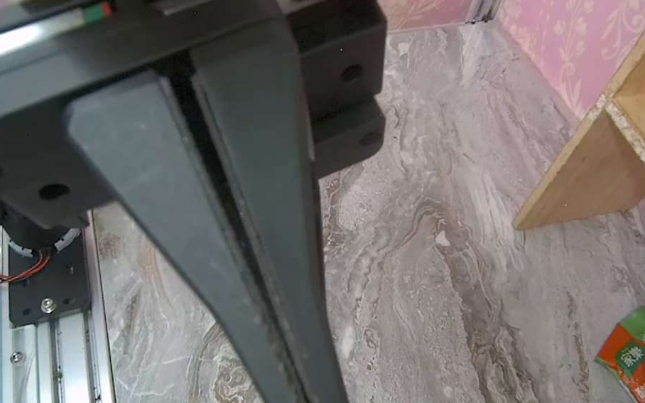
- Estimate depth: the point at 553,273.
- 23.0in.
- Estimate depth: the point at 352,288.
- 21.3in.
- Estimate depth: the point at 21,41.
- 3.9in.
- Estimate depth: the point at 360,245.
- 22.7in.
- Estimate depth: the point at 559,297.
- 22.2in.
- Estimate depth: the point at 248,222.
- 3.7in.
